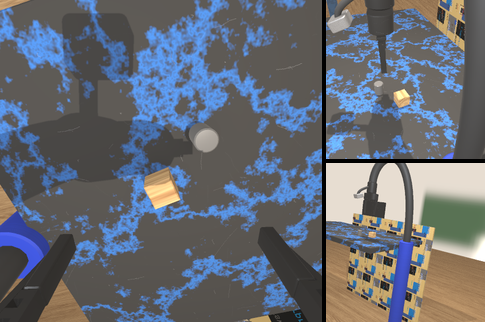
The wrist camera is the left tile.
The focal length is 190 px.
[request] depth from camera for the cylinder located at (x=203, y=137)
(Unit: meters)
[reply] Approximately 0.20 m
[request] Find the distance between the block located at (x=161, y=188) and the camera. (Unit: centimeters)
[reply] Approximately 23 cm
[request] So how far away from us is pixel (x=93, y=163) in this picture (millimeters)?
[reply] Approximately 251 mm
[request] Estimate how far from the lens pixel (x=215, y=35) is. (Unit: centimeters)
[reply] Approximately 20 cm
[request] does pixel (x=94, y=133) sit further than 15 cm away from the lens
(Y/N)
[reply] Y
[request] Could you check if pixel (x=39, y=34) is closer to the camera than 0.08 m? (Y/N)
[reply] N
